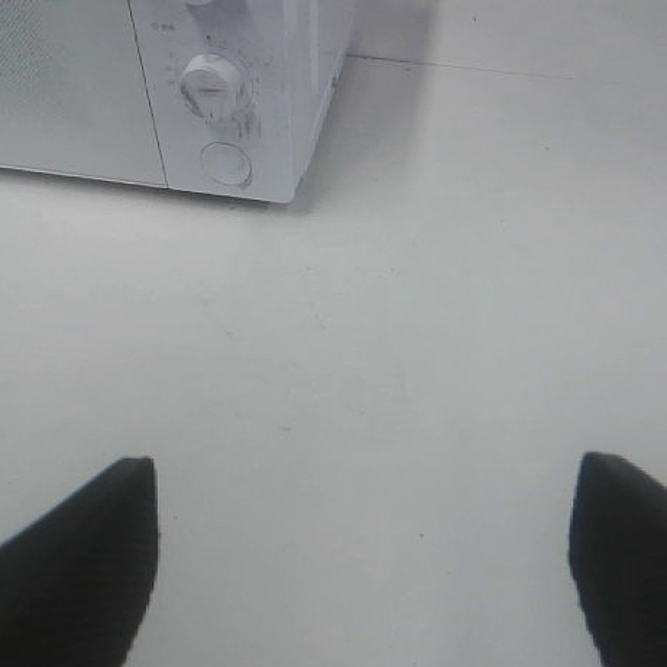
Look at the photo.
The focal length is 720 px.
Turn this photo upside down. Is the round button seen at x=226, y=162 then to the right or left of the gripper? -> right
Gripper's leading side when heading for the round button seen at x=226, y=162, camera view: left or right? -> left
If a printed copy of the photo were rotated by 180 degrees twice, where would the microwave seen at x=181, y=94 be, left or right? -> left
